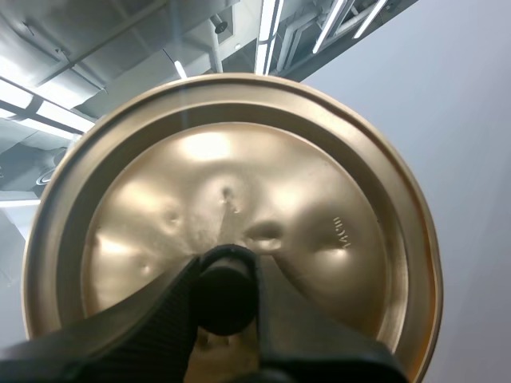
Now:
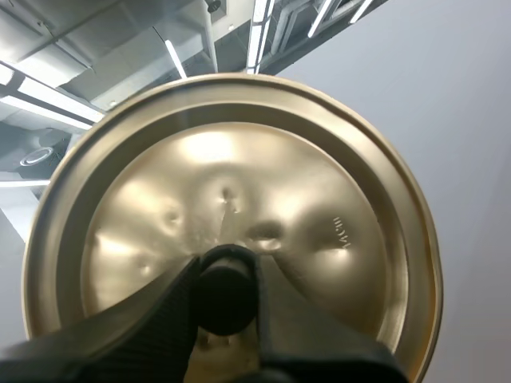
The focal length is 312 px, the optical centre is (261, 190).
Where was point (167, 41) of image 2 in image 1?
[176, 62]
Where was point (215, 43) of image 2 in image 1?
[223, 62]
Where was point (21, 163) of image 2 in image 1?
[37, 183]
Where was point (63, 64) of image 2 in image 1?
[78, 87]
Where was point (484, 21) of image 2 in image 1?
[478, 40]
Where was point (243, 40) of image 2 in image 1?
[249, 58]
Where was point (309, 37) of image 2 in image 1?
[314, 53]
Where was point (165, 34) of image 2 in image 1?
[175, 55]
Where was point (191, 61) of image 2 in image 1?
hidden
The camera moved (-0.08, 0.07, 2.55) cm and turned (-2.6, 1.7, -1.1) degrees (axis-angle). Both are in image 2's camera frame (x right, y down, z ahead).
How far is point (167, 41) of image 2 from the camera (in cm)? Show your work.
Match in image 1: (176, 62)
Lens distortion: small
With the camera's turn undone = (176, 62) rotated by (2.6, -1.7, 1.1) degrees = (167, 42)
Disparity in y = 42 − 41 = 1 px, too small to triangulate
Depth ≈ 289.6 cm
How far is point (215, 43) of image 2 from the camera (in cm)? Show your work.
Match in image 1: (223, 62)
Lens distortion: small
With the camera's turn undone = (223, 62) rotated by (2.6, -1.7, 1.1) degrees = (215, 44)
Disparity in y = 44 − 43 = 1 px, too small to triangulate
Depth ≈ 337.6 cm
